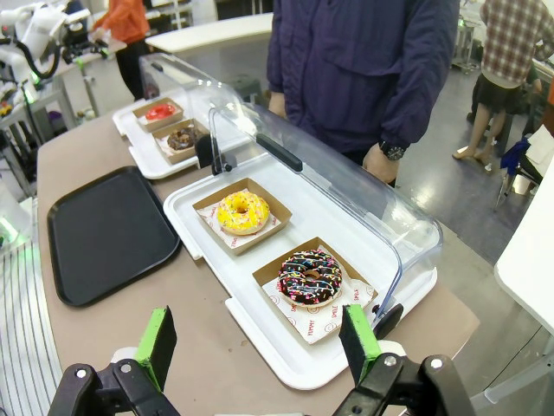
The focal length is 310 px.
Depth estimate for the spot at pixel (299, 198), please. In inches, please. I'd estimate 24.5 in.
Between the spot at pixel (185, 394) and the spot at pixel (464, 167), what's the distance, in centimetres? 238.2 cm or so.
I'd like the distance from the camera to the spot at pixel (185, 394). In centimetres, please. 36.1 cm, roughly.
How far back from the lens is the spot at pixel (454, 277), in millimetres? I'd estimate 1353 mm.
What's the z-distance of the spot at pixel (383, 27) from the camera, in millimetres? 540 mm.
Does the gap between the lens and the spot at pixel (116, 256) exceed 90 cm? nope
